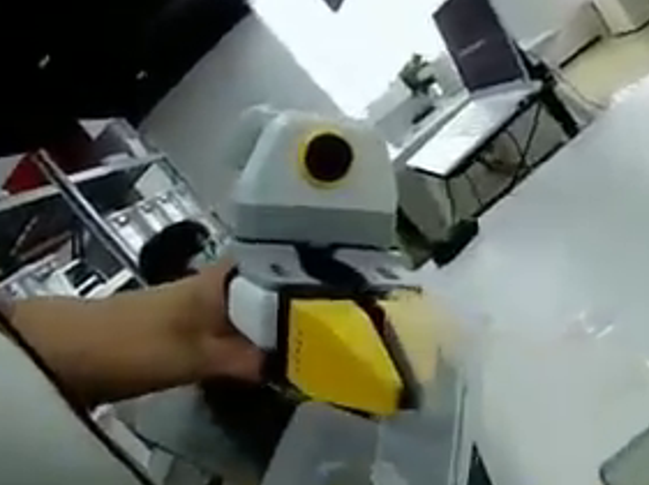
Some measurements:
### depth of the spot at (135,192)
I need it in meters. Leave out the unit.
2.835

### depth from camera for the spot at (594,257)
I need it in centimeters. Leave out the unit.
47.8

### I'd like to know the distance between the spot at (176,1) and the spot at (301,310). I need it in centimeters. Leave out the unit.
393.1

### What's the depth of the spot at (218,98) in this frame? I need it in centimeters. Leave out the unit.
421.3

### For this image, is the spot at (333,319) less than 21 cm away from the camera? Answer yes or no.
yes

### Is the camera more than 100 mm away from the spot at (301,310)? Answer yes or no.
yes

